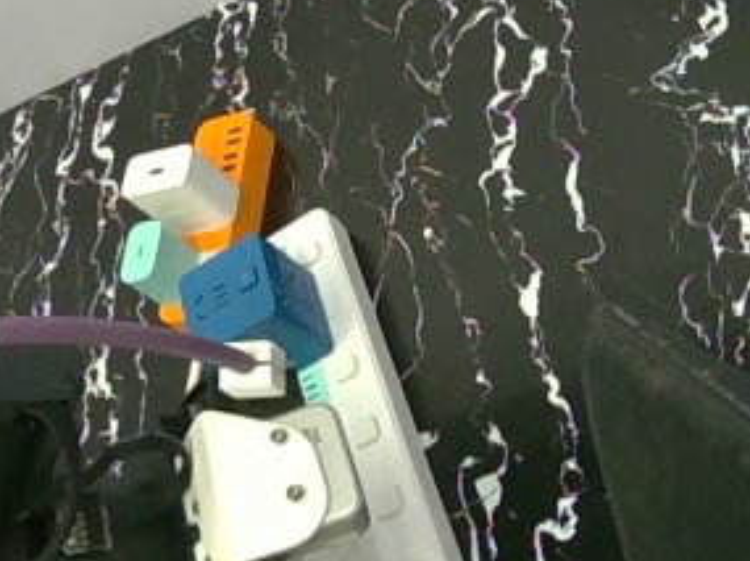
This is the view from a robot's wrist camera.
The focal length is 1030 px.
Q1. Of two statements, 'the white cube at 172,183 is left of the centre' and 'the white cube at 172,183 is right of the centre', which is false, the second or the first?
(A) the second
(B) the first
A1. A

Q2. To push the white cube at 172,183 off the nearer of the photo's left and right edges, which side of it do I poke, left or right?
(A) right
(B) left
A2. A

